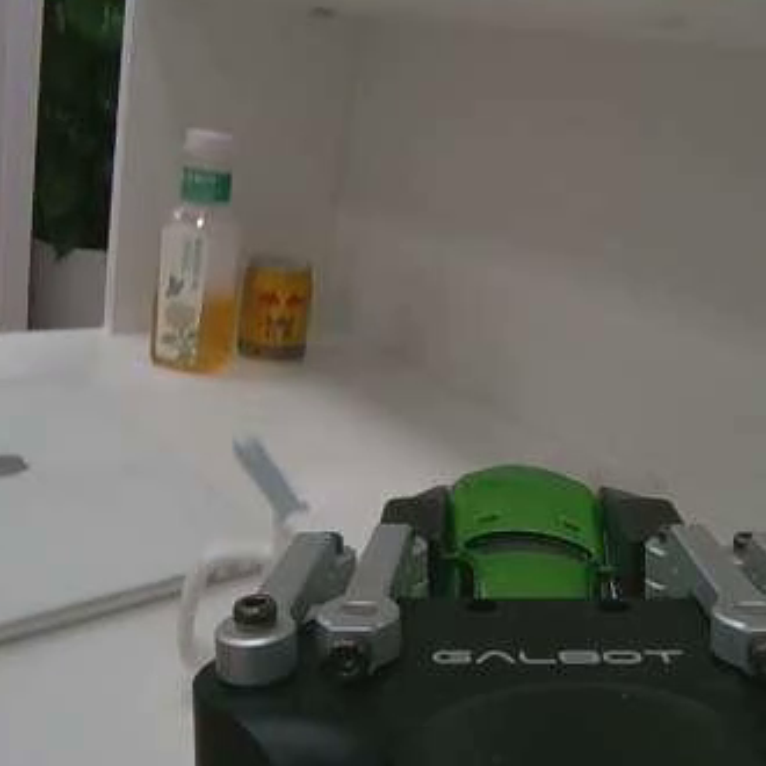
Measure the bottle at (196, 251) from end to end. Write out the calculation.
True span ≈ 20.2 cm
Endpoints: (192, 370), (202, 131)
Apparent span = √((202 - 192)² + (370 - 131)²) = 239 px
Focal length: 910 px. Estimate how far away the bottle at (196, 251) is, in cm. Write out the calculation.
Distance = focal length · true span / apparent span = 910 · 20.2 / 239 = 76.9 cm
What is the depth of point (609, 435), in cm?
72.8
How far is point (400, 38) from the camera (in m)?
0.899
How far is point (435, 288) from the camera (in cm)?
87.9
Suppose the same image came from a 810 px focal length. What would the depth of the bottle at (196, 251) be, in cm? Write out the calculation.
Distance = focal length · true span / apparent span = 810 · 20.2 / 239 = 68.5 cm
